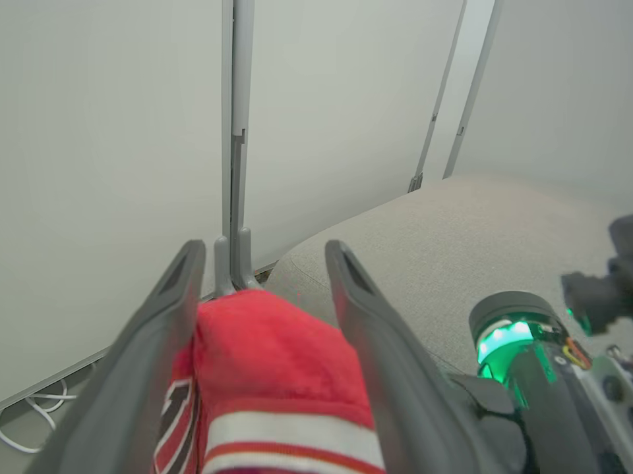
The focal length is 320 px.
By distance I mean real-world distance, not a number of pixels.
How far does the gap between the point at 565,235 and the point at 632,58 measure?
30.21 inches

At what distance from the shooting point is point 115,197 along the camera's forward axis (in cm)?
54.5

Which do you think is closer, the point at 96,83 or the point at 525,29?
the point at 96,83

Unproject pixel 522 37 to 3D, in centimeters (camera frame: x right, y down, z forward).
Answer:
(74.6, -72.6, 121.0)

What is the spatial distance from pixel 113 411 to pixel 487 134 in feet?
5.281

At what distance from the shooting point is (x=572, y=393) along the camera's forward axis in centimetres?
13.0

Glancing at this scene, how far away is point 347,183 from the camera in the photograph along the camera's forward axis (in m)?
1.167

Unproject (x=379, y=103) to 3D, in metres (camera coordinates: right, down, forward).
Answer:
(0.212, -0.455, 1.110)

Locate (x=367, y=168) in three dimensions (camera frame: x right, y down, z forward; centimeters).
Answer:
(19.0, -25.9, 123.3)

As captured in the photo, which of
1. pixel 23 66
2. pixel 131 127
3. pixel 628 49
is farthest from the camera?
pixel 628 49

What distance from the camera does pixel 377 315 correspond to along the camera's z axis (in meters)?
0.076

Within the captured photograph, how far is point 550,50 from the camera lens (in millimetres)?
1165

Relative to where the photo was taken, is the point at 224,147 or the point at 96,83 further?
the point at 224,147

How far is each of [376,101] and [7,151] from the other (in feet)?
3.280

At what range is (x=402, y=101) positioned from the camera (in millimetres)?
1219

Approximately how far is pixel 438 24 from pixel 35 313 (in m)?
1.474

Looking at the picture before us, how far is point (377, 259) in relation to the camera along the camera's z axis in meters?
0.567

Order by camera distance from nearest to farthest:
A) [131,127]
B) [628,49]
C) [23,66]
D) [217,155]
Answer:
[23,66] < [131,127] < [217,155] < [628,49]

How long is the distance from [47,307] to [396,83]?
117.7cm

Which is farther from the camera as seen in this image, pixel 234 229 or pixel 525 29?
pixel 525 29

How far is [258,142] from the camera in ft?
2.541

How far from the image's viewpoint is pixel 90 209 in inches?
20.36

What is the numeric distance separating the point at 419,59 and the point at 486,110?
0.393 m
